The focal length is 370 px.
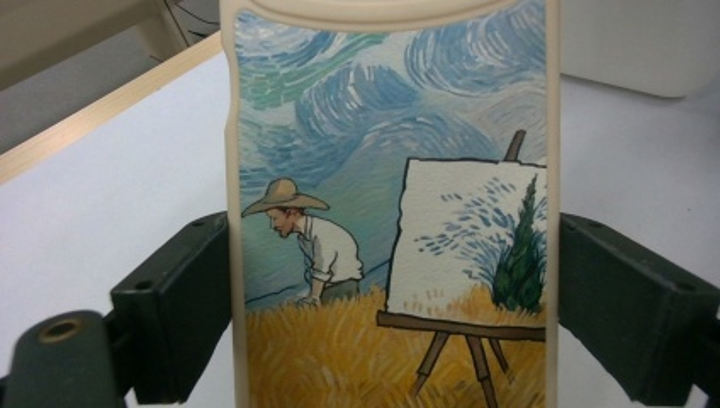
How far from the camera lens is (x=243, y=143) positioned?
81mm

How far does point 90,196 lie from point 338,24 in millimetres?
280

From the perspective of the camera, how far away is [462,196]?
78 millimetres

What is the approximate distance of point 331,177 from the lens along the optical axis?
79 mm

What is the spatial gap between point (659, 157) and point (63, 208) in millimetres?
399

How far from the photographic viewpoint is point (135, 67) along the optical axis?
188.6 cm

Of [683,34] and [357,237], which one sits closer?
[357,237]

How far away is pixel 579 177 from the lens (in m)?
0.216

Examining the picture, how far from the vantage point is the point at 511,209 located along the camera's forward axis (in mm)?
78

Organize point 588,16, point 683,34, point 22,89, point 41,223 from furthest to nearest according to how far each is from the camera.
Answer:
point 22,89
point 41,223
point 588,16
point 683,34

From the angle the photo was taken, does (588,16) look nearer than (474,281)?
No

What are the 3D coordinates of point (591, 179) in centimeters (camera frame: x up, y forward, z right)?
(1.5, 21.4, 13.5)

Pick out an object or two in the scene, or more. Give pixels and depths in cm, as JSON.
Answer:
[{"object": "case", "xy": [391, 211], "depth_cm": 7.9}]

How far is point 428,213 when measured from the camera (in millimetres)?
79

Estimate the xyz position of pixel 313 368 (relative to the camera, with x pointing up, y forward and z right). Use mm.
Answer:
(-36, 80, -10)

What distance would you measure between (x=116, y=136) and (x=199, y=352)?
0.319 metres

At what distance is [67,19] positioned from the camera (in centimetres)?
123.1

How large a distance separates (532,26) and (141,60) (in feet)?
7.568
